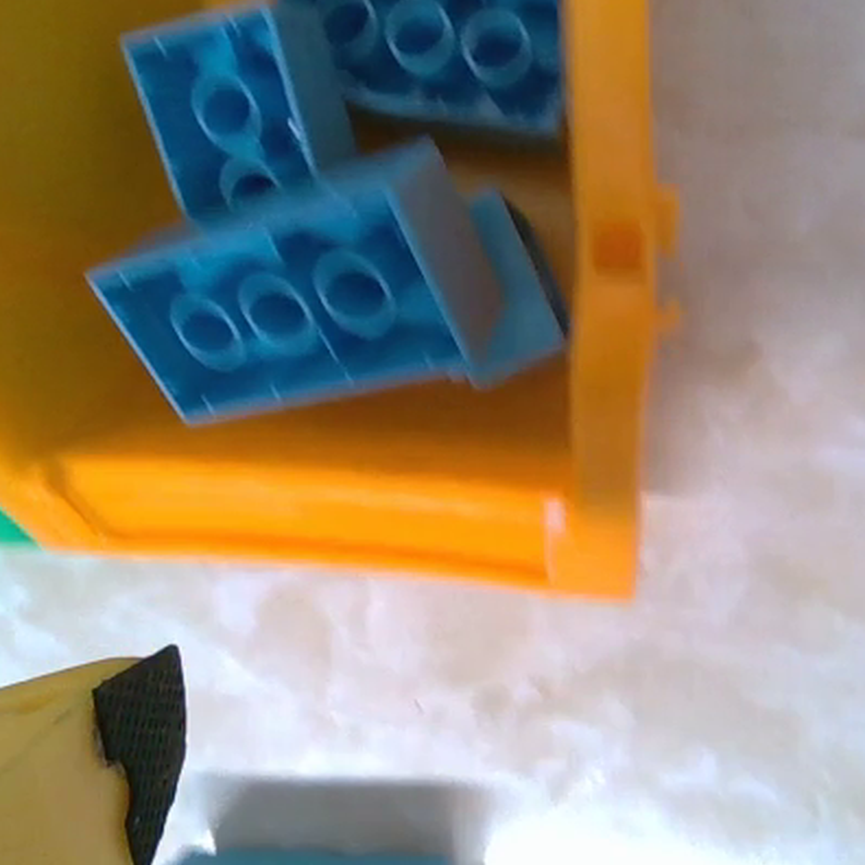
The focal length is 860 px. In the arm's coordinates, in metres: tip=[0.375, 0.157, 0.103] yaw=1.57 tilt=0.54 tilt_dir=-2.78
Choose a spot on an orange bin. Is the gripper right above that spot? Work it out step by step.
Orange bin: at (608, 280)
Going straight down, the gripper lands at: (612, 593)
Offset right in the image ≈ 0.005 m
Offset up in the image ≈ 0.048 m
Image right, in the arm's axes = (cos(yaw), sin(yaw)) = (cos(1.57), sin(1.57)) = (0.001, 1.000)
Image up, in the arm's axes = (-sin(yaw), cos(yaw)) = (-1.000, 0.001)
Move = offset right × image right + offset up × image up = 0.005 × (0.001, 1.000) + 0.048 × (-1.000, 0.001) = (-0.048, 0.005) m
New position = tip + move = (0.375, 0.157) + (-0.048, 0.005) = (0.327, 0.162) m
Length of the move = √((-0.048)² + 0.005²) = 0.048 m
Lined up (within 0.02 m)? 0.048 ≥ 0.02, so no
